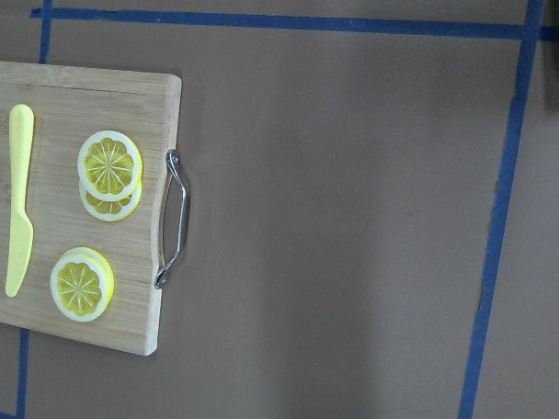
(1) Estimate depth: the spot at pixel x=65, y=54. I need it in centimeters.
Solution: I'd say 38.2 centimeters.
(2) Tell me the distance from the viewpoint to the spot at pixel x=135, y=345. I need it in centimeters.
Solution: It's roughly 37.0 centimeters from the lens.
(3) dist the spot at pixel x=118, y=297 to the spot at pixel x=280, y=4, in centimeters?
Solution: Approximately 27.9 centimeters.
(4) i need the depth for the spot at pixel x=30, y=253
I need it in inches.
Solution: Maybe 15.2 inches.
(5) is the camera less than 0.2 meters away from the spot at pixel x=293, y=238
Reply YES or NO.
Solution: NO
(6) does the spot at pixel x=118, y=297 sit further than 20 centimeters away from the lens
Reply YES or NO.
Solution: YES
